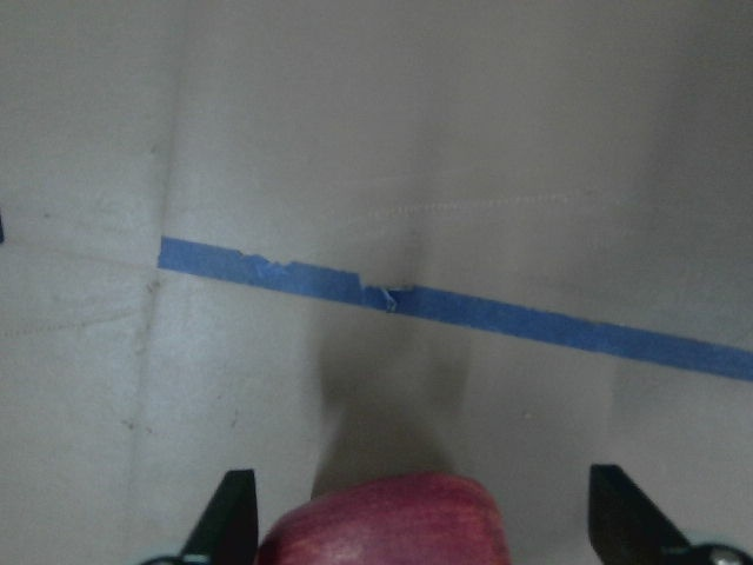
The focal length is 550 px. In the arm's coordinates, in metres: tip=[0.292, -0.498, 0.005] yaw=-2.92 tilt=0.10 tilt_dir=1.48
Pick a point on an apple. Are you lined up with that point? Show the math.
Apple: pixel (421, 518)
Spot straight below the gripper: (419, 479)
Gap right in the image ~ -0.001 m
Gap up in the image ~ 0.001 m
Image right, in the arm's axes = (cos(yaw), sin(yaw)) = (cos(-2.92), sin(-2.92)) = (-0.976, -0.220)
Image up, in the arm's axes = (-sin(yaw), cos(yaw)) = (0.220, -0.976)
Move = gap right * image right + gap up * image up = -0.001 * (-0.976, -0.220) + 0.001 * (0.220, -0.976) = (0.001, -0.001) m
Goal = tip + move = (0.292, -0.498) + (0.001, -0.001) = (0.293, -0.499) m
Distance to move = sqrt(0.001**2 + (-0.001)**2) = 0.001 m
Lined up (within 0.02 m)? 0.001 < 0.02, so yes
